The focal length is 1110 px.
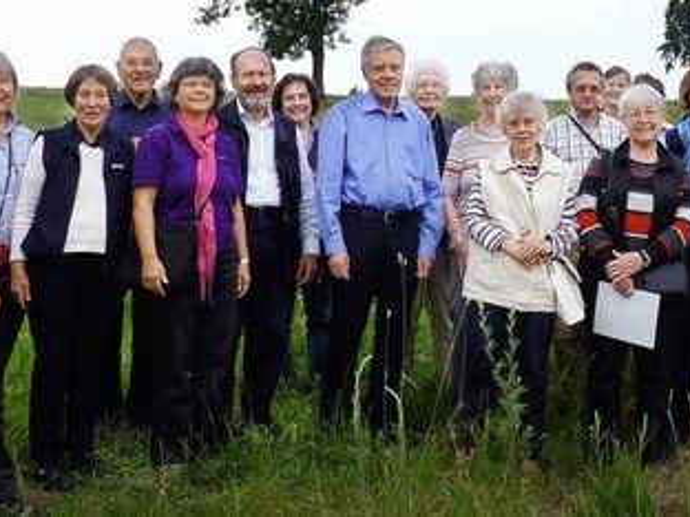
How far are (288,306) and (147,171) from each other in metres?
1.18

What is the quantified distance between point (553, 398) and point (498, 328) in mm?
1081

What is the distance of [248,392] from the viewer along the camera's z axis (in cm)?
568

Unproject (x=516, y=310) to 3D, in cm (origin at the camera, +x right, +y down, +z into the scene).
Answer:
(78, 24, 501)

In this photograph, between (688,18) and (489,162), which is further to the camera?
(688,18)

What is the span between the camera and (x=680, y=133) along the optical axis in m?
5.46

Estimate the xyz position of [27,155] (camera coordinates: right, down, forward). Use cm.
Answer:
(-140, -46, 507)

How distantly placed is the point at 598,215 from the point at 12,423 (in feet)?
10.3

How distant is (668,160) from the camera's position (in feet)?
16.6

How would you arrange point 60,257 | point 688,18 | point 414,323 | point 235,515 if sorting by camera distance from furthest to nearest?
point 688,18, point 414,323, point 60,257, point 235,515

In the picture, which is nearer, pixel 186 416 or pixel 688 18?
pixel 186 416

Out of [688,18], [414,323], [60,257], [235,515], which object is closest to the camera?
[235,515]

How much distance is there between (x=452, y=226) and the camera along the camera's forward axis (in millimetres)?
5668

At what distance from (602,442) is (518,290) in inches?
34.7

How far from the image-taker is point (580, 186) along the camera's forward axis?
5.20m

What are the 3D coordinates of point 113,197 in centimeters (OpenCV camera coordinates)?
(-101, -27, 501)

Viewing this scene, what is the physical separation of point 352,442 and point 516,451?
2.49ft

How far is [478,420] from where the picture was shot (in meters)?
5.13

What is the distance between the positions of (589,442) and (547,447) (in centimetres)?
21

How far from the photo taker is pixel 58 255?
16.1 feet

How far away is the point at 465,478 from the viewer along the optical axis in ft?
14.2

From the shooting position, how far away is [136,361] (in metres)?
5.86
